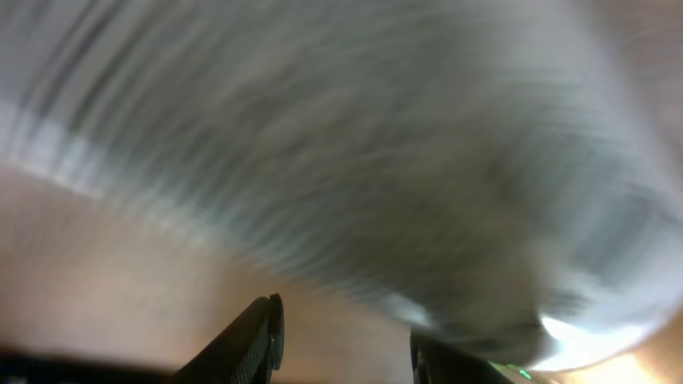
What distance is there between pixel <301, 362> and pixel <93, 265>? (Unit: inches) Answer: I'd say 4.1 inches.
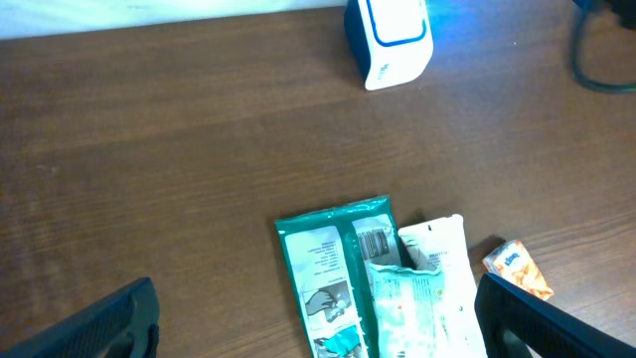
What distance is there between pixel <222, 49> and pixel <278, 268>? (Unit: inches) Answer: I'd say 11.3 inches.
